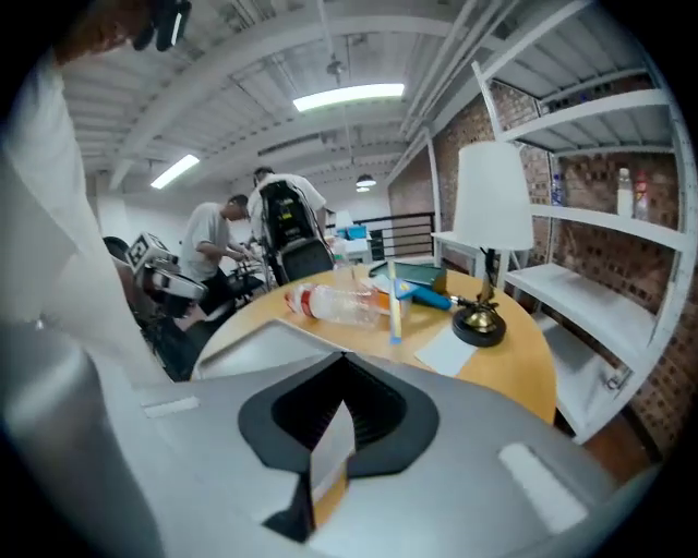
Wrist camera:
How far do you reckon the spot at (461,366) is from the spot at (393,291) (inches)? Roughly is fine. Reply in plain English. It comes to 9 in.
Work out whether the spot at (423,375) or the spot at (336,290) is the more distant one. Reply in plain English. I think the spot at (336,290).
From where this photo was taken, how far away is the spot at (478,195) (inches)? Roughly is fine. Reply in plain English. Maybe 9 in.
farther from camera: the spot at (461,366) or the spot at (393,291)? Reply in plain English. The spot at (393,291), by depth.
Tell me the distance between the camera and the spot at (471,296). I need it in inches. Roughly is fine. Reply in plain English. Depth: 18 in.
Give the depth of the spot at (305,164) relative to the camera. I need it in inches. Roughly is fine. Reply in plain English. Somewhere near 131 in.
